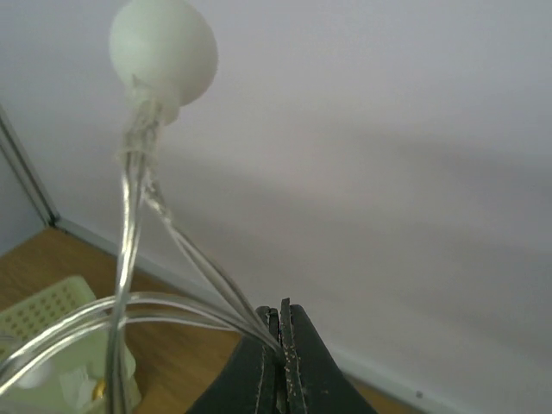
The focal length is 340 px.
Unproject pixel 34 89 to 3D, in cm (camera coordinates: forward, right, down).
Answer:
(51.7, -37.7, -18.4)

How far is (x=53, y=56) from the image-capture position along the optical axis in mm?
443

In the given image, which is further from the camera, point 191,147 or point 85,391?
point 85,391

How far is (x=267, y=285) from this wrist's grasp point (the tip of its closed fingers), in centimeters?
42.4

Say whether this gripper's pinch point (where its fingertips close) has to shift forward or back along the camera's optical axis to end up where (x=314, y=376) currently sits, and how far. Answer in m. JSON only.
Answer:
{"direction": "back", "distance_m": 0.039}

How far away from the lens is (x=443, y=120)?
0.818 ft

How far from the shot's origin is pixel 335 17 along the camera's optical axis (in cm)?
24.4

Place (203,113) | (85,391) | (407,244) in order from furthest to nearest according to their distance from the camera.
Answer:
(85,391) → (203,113) → (407,244)

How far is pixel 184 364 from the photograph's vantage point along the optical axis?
493 mm

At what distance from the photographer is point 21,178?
690 mm

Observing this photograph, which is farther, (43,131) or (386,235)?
(43,131)

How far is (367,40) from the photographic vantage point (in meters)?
0.243

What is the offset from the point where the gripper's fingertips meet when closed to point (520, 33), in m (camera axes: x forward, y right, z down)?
(0.104, 0.145, -0.138)

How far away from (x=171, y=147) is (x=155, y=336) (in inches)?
11.88

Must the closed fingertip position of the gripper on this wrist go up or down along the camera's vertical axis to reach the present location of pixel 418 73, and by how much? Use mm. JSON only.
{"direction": "up", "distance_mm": 129}

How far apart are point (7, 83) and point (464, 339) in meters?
0.758

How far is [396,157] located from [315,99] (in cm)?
8.5

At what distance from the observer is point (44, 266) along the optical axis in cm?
63.7

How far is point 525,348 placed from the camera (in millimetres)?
336

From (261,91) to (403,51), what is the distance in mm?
130

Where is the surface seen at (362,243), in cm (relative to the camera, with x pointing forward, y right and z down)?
(36.4, 9.2, 3.8)

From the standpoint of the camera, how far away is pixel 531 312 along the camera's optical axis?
0.308m

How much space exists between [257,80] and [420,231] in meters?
0.208

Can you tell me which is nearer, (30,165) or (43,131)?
(43,131)

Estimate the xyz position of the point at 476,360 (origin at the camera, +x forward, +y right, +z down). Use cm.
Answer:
(38.1, 22.8, 17.3)

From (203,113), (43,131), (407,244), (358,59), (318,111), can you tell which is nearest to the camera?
(358,59)

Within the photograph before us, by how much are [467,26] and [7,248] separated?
0.887 meters
